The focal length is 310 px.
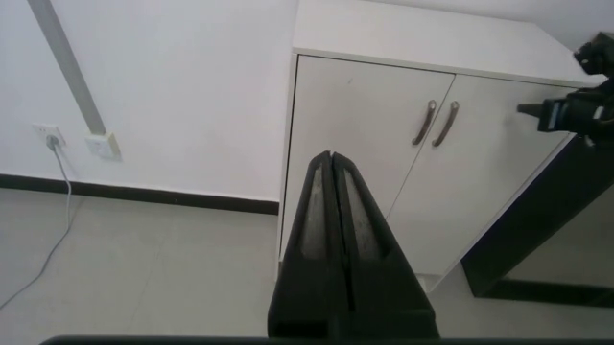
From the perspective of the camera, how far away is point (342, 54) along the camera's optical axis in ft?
1.19

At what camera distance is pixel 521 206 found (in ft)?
2.30

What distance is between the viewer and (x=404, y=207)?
22.74 inches

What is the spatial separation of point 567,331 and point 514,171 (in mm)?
635

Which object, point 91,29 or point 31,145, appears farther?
point 31,145

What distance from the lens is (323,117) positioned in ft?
1.40

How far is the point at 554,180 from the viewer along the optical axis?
622mm

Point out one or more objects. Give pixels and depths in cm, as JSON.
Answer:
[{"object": "handles", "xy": [443, 133], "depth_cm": 44.2}]

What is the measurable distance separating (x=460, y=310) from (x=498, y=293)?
0.12 metres

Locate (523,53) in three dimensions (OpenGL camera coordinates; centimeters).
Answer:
(30.6, 17.2, -44.1)

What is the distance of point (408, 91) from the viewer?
0.40 m

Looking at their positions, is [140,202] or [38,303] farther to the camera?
[140,202]

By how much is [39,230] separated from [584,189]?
49.48 inches

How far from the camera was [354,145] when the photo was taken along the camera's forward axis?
18.34 inches

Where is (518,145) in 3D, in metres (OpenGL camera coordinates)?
(0.317, 0.046, -0.467)

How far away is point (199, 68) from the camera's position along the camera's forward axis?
63.6 cm

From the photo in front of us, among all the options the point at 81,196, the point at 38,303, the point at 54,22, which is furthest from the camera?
the point at 81,196

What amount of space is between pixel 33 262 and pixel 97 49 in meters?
0.57
